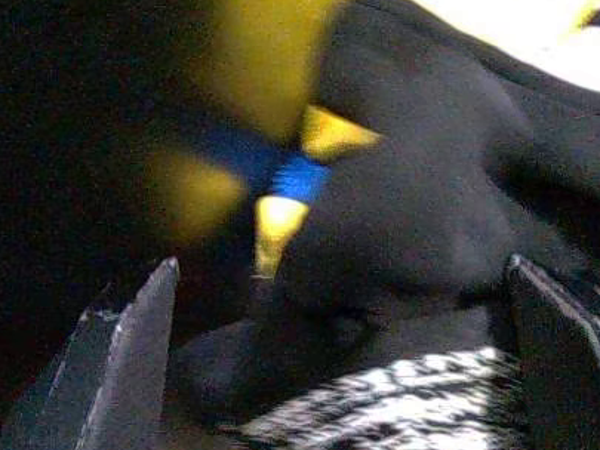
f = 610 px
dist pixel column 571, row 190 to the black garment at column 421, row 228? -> A string stretched from pixel column 571, row 190 to the black garment at column 421, row 228 would measure 2.7cm.
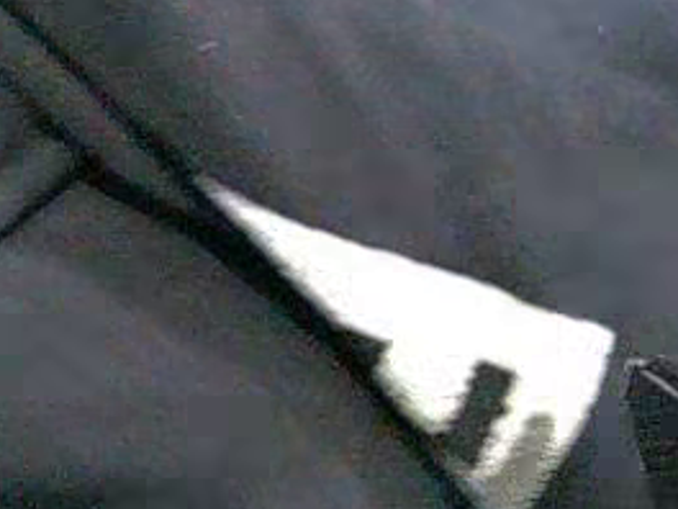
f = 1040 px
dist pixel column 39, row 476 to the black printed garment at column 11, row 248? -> A string stretched from pixel column 39, row 476 to the black printed garment at column 11, row 248 would measure 3.4cm.
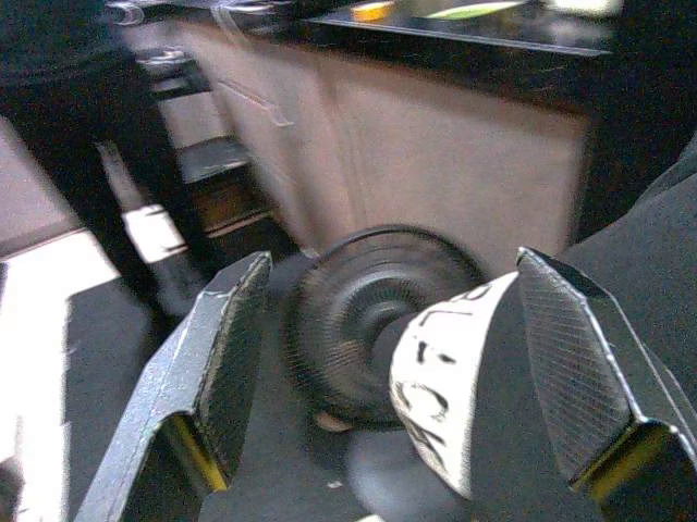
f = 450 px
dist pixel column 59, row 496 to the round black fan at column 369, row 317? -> A string stretched from pixel column 59, row 496 to the round black fan at column 369, row 317 would measure 85.5cm.
